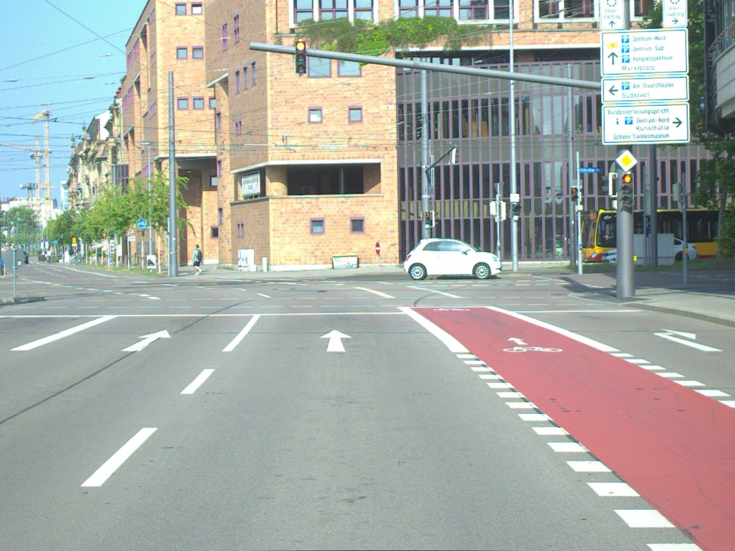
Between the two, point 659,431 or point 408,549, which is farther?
point 659,431

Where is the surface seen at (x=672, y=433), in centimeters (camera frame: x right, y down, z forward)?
(246, 127, 1269)

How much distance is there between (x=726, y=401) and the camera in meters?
15.1

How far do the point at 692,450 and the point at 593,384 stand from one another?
209 inches

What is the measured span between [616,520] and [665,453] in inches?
113

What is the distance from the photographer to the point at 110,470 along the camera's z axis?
1042cm

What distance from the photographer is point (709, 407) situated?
14.5 meters

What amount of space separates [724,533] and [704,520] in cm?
37

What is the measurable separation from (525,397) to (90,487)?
665 cm

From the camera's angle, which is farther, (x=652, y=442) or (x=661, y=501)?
(x=652, y=442)

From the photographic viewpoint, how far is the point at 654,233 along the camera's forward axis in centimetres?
7173

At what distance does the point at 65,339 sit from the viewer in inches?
934

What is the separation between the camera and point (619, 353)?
2107 cm

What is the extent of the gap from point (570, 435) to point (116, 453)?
143 inches

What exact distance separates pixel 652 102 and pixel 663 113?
39 centimetres

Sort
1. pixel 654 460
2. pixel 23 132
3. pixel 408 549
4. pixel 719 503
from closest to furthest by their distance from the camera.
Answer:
pixel 408 549 → pixel 719 503 → pixel 654 460 → pixel 23 132

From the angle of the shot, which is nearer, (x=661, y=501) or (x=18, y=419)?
(x=661, y=501)

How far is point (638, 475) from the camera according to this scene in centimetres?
1038

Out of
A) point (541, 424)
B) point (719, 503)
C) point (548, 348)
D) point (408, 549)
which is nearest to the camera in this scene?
point (408, 549)

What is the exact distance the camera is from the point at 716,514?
8907 millimetres

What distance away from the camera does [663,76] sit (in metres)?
40.3

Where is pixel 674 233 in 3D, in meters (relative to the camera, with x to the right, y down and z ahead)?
(14.06, -1.92, 71.94)

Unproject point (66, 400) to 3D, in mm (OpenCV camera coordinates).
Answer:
(-2854, 1178, 14954)
